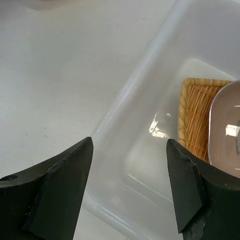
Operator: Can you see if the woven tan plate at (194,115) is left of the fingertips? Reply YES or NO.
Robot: NO.
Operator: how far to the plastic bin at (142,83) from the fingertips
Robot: From the fingertips, the distance to the plastic bin at (142,83) comes to 112 millimeters.
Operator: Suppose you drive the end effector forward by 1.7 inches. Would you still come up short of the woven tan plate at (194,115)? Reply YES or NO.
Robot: YES.
